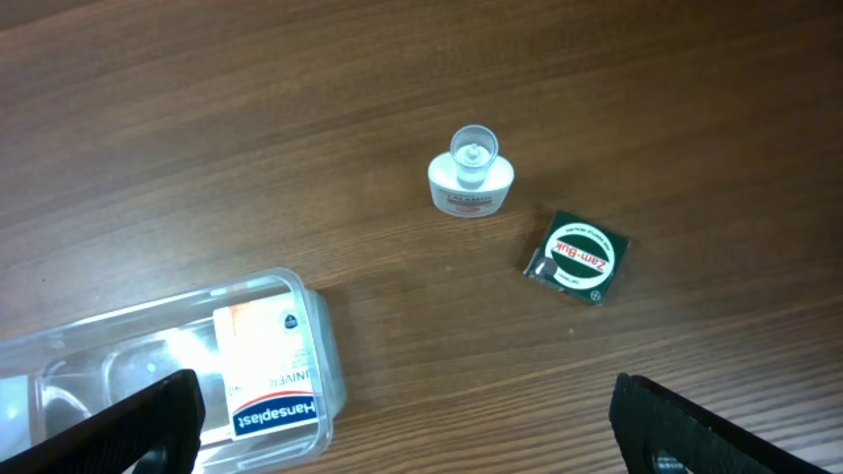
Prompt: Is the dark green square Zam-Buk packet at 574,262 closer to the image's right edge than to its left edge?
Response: yes

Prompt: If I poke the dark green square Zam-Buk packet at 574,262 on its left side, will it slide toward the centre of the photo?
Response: no

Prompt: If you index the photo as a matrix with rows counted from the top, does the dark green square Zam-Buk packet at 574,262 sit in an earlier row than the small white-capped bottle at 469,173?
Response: no

